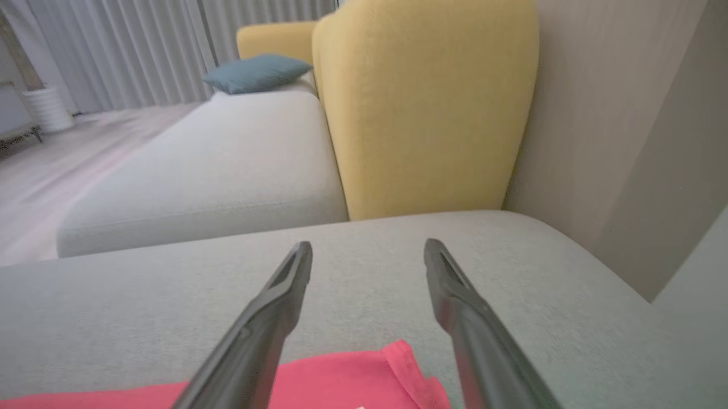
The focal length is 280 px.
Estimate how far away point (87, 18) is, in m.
2.587
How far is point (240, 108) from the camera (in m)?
1.070
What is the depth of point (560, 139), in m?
0.430
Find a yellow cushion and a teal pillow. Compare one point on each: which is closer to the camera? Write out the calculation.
Yellow cushion: pixel (425, 63), depth ≈ 38.0 cm
Teal pillow: pixel (256, 74), depth ≈ 140.4 cm
Depths: 38.0 < 140.4
Closer to the camera: yellow cushion
